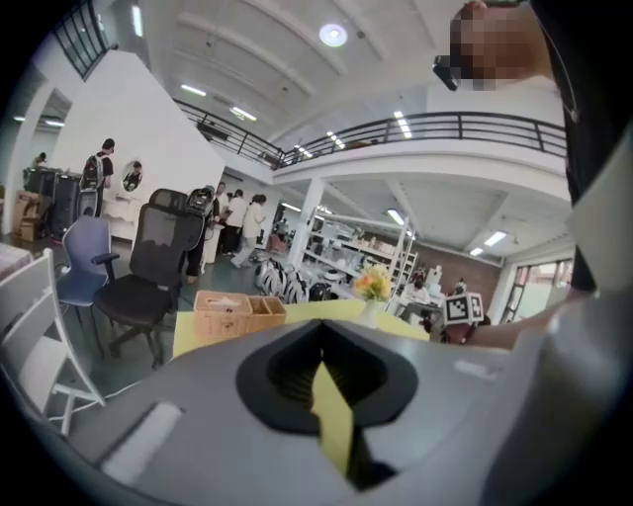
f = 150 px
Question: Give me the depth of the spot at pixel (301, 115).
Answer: About 462 cm

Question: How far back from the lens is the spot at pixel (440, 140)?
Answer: About 146 cm

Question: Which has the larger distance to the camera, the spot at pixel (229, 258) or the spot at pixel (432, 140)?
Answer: The spot at pixel (229, 258)

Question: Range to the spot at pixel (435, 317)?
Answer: About 30 cm

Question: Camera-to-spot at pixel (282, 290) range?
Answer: About 234 cm

